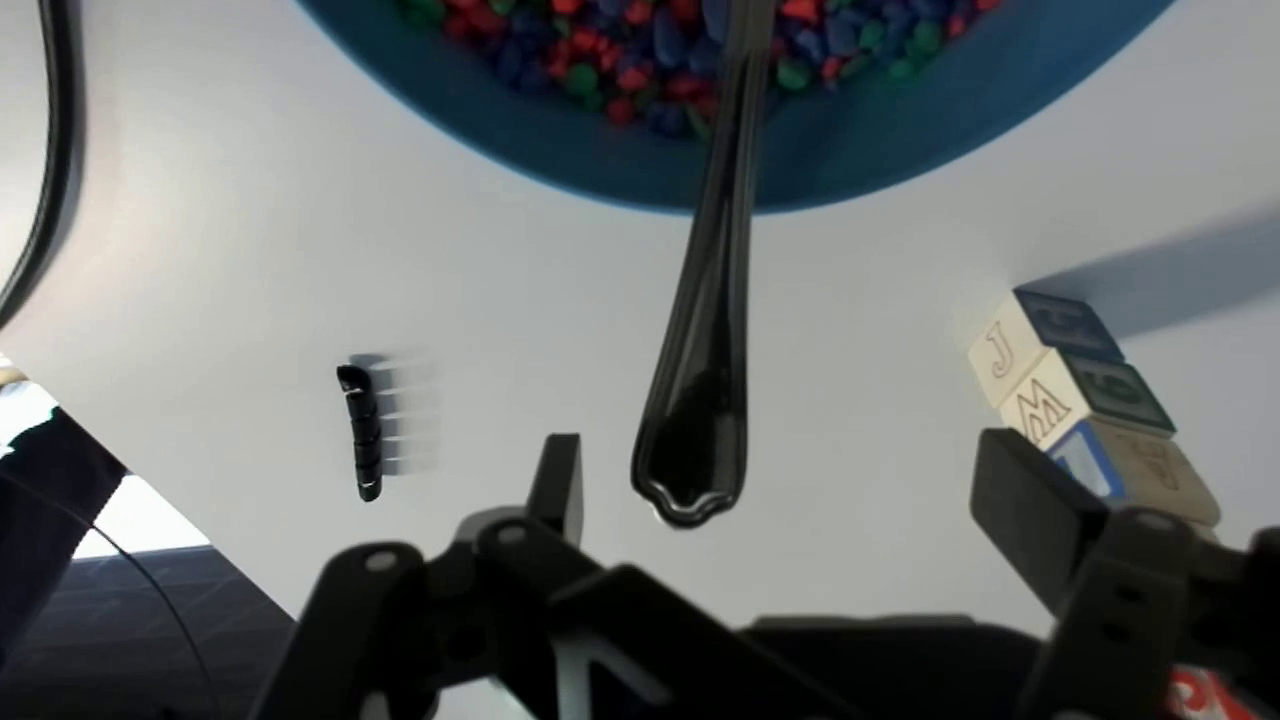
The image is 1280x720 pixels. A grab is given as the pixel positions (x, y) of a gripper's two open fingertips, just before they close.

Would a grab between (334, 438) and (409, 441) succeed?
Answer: Yes

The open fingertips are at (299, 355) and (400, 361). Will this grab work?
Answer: No

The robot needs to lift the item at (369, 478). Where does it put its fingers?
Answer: [[330, 427], [409, 435]]

